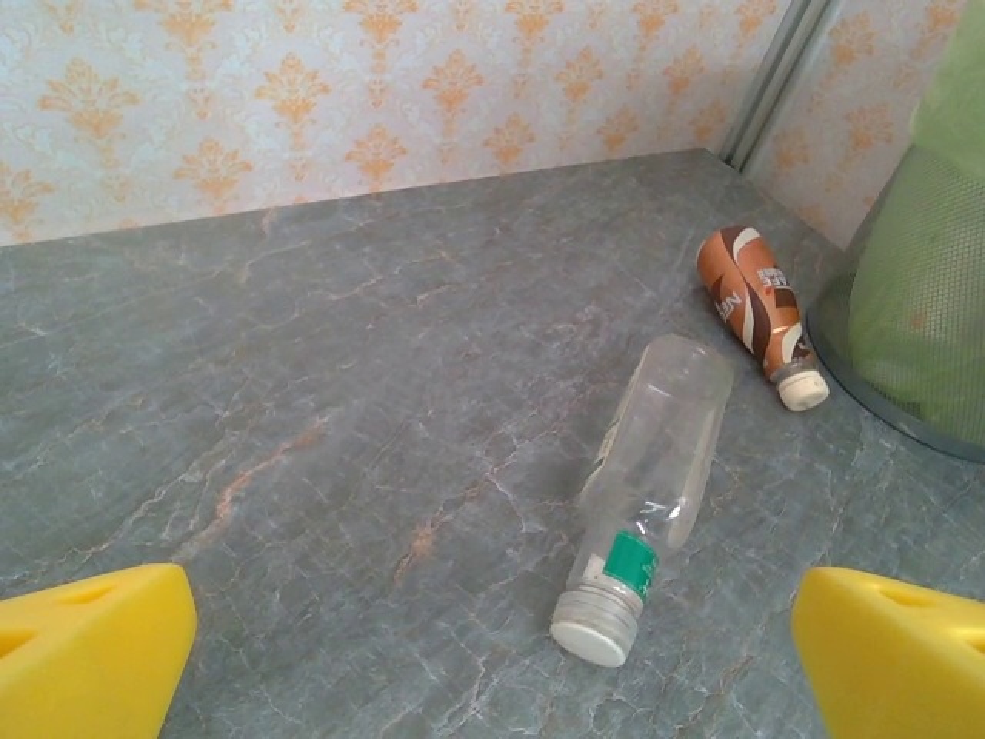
Say whether the brown bottle appears up or down from the label in the image.
=> up
versus the label, is the brown bottle farther or closer in camera depth?
=> farther
camera fixed. does the brown bottle move left or right to get centred horizontally?
=> left
